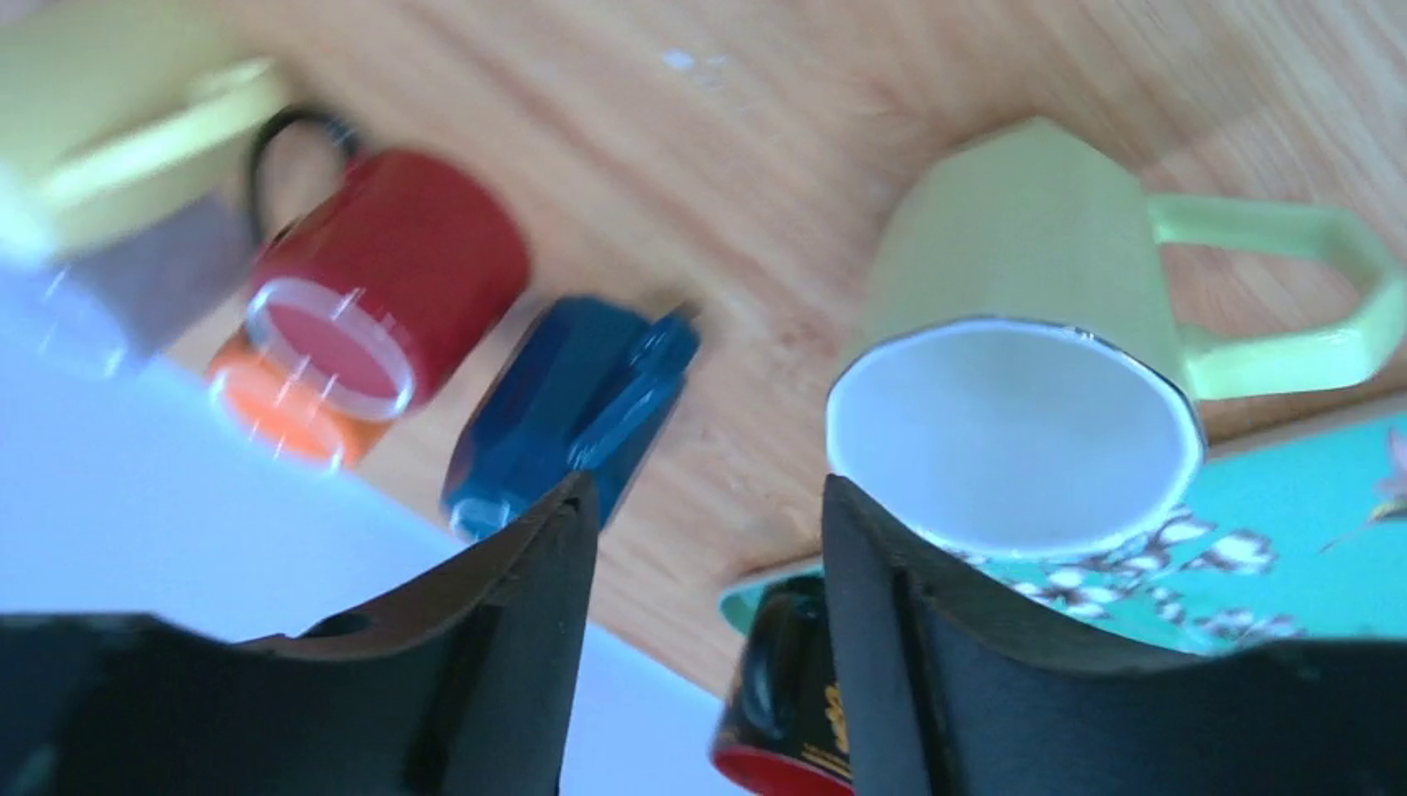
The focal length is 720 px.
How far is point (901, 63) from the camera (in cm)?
21.9
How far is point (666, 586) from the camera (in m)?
0.551
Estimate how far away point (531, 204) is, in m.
0.309
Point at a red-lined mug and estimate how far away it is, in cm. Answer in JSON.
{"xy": [394, 272], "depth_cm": 27.0}
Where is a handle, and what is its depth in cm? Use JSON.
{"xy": [1326, 357], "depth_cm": 13.6}
